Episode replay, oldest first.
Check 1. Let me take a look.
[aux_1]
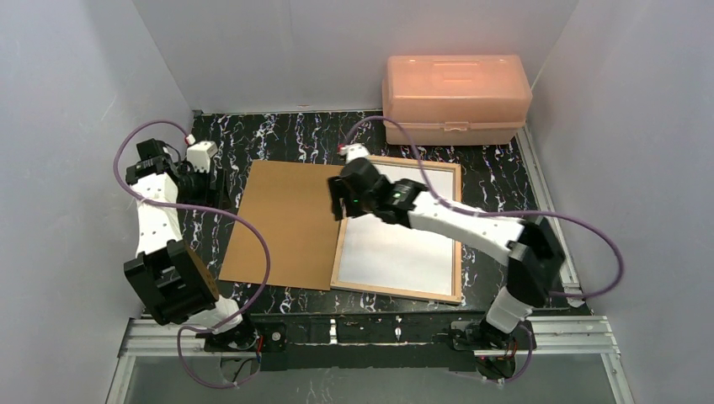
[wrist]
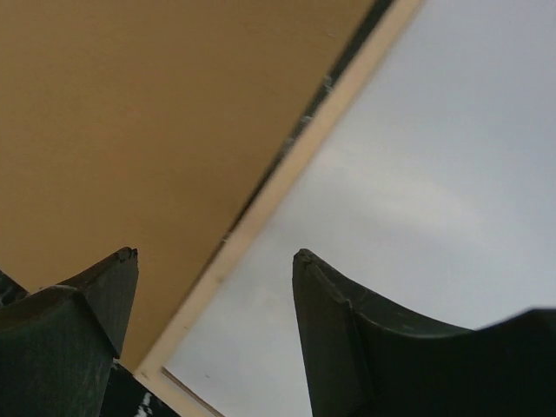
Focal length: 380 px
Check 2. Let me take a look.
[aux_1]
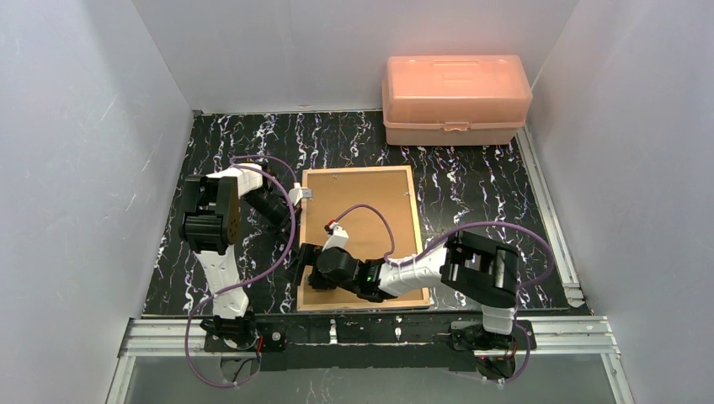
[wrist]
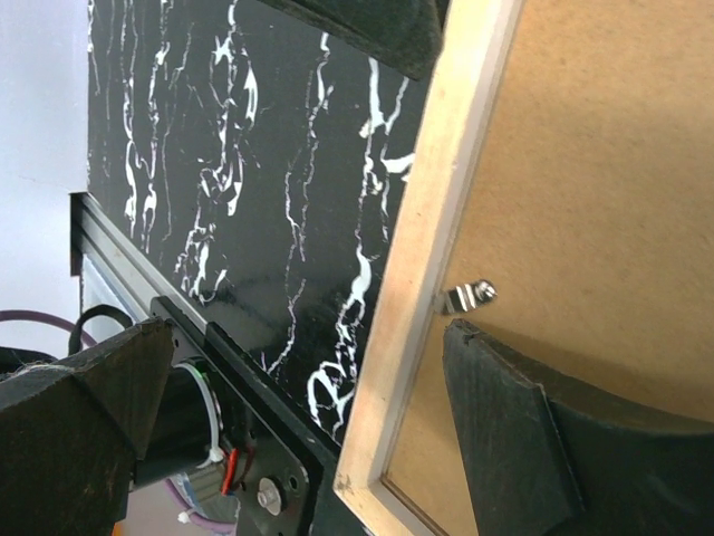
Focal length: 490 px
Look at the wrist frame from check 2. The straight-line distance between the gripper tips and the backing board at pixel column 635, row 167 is 10 centimeters.
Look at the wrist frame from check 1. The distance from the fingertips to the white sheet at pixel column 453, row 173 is 21 centimeters.
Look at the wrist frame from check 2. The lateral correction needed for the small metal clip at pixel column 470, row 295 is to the right.
